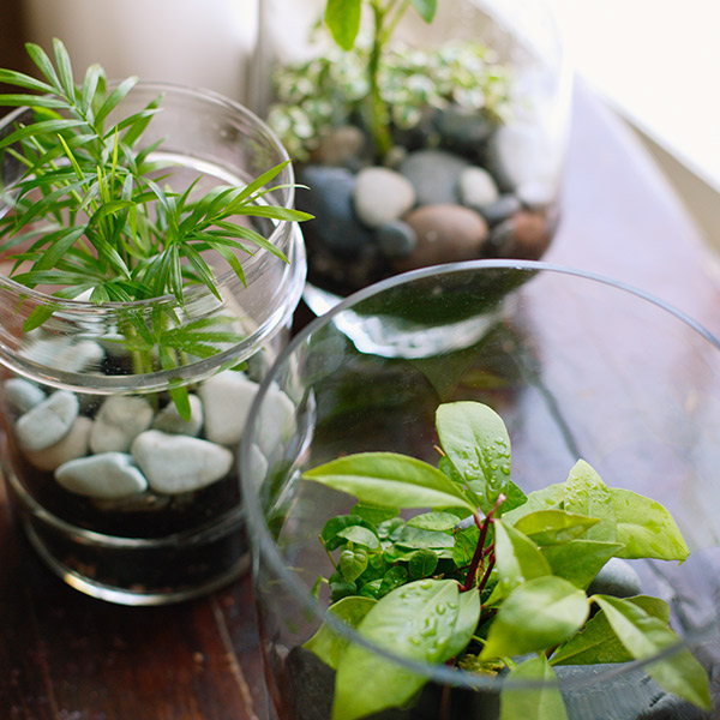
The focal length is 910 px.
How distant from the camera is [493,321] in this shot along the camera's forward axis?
47 cm

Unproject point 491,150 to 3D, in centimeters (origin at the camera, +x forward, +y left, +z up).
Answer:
(70, -10, 16)

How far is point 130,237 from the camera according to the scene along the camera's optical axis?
45cm

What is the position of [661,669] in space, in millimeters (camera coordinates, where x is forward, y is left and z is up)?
(307, -102, -105)

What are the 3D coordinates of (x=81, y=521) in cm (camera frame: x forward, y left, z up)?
(53, 16, -9)

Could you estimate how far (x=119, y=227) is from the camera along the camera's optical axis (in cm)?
43

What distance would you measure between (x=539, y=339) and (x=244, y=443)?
226 millimetres

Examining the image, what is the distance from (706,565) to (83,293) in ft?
1.11

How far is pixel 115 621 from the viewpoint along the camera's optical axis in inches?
21.3

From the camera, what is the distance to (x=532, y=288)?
0.45 m

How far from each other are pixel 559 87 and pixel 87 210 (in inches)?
16.6

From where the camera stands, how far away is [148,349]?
1.41ft

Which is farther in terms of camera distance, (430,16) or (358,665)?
(430,16)

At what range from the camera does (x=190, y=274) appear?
1.55 ft

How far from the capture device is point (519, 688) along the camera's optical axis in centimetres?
29

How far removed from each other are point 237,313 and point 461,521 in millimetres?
153

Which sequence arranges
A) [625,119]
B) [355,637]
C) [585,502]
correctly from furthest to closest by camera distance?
[625,119], [585,502], [355,637]

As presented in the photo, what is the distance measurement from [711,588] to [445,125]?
414mm

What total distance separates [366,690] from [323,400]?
0.17 meters

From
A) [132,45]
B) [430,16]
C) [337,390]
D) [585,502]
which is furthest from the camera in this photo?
[132,45]

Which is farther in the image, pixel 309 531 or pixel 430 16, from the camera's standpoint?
pixel 430 16

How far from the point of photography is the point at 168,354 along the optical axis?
0.44 meters

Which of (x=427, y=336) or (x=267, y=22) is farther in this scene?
(x=267, y=22)
